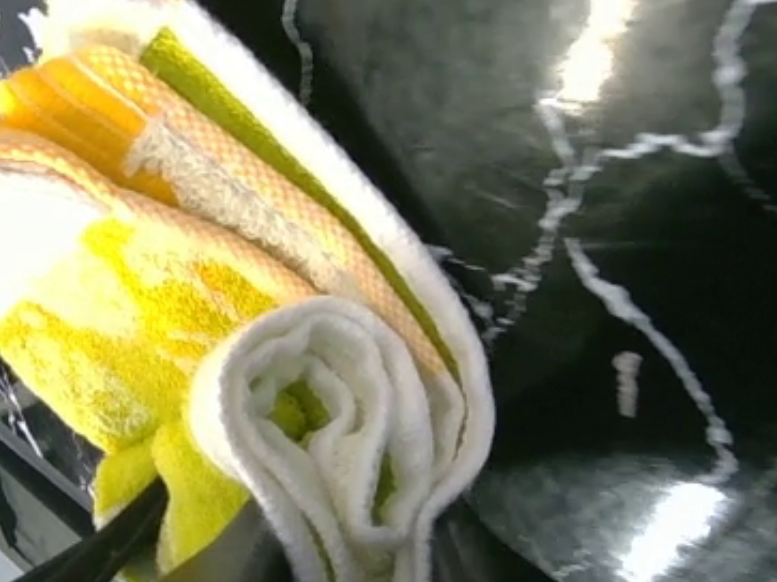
The straight-line distance between the gripper tips and the towel near (309, 381) is 3 cm.
